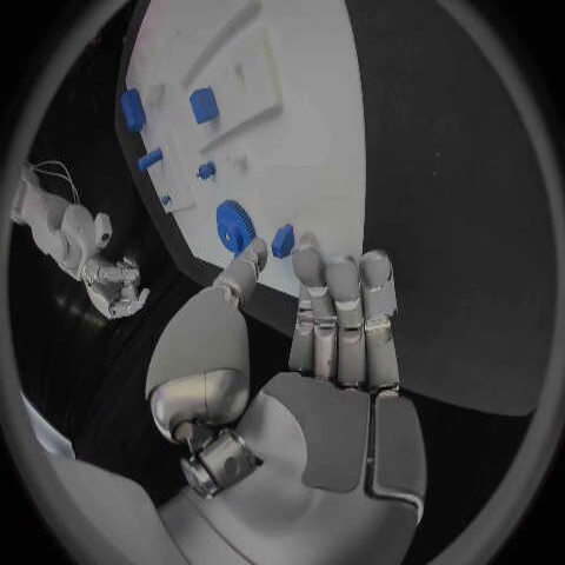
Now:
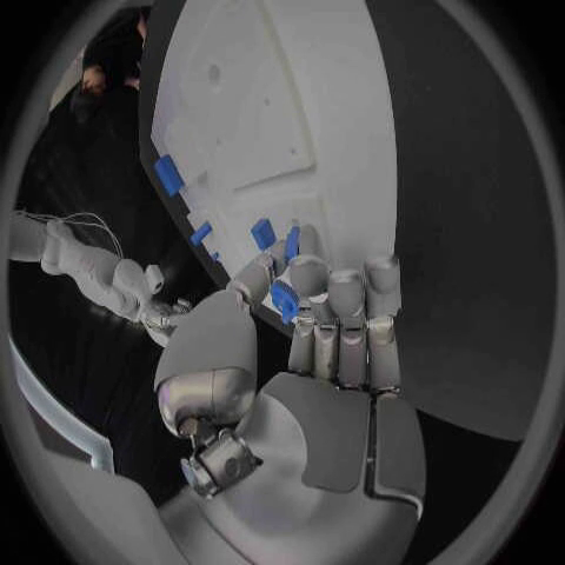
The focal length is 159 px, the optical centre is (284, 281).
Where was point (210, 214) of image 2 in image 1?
[163, 139]
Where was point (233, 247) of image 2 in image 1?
[183, 178]
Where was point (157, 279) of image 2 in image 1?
[104, 230]
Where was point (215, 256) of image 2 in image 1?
[166, 200]
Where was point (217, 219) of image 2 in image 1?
[169, 142]
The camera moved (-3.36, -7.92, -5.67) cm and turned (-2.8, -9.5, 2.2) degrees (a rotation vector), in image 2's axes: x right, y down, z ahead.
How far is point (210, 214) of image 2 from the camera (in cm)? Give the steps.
In image 1: (163, 139)
Lens distortion: too large to triangulate
Estimated depth ≈ 22.6 cm
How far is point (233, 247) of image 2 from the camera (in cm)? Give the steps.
In image 1: (183, 178)
Lens distortion: too large to triangulate
Estimated depth ≈ 25.7 cm
